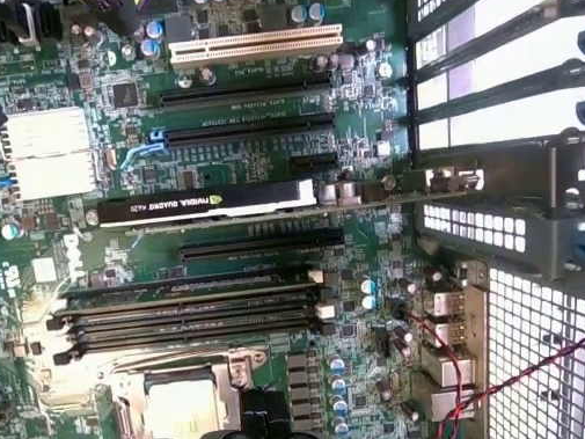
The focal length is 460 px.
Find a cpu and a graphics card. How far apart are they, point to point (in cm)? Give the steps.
Cpu: pixel (184, 407), depth ≈ 26.9 cm
Graphics card: pixel (204, 203), depth ≈ 18.3 cm
Gap in the image plane ≈ 10.9 cm
Depth gap = 26.9 - 18.3 = 8.6 cm
Straight-line distance = √(gap in the image plane² + depth gap²) = √(10.9² + 8.6²) = 13.9 cm
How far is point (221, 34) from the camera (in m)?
0.23
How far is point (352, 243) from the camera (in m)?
0.26
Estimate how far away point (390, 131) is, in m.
0.25
